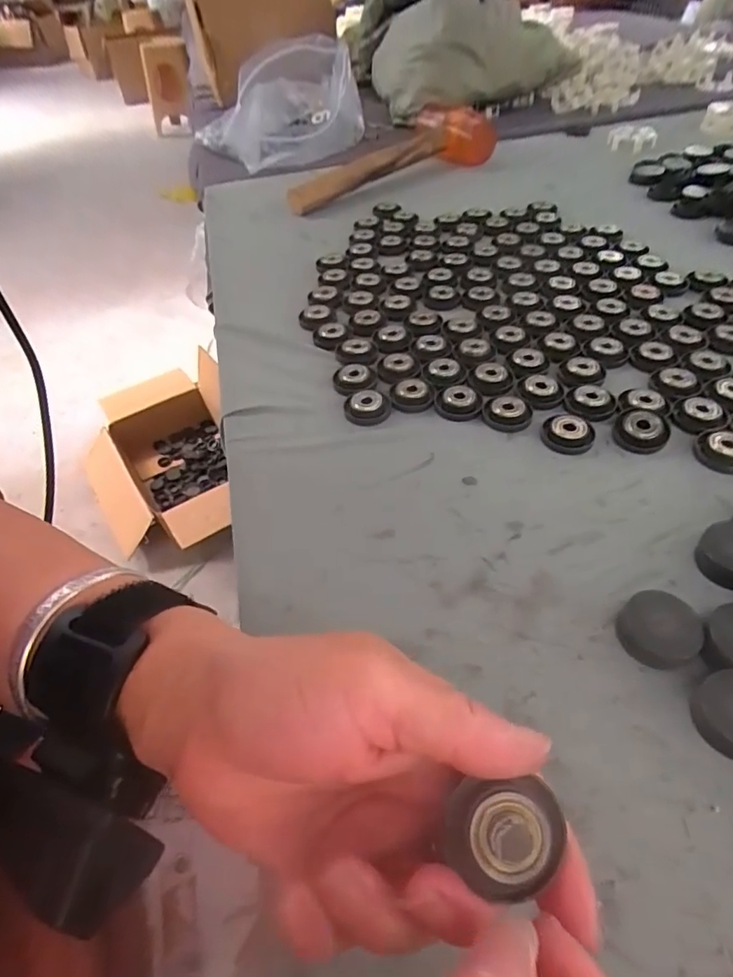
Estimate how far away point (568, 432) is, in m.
0.34
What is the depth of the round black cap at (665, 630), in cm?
24.6
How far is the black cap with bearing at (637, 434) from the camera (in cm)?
33.6
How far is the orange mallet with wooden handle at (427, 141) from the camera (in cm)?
65.9
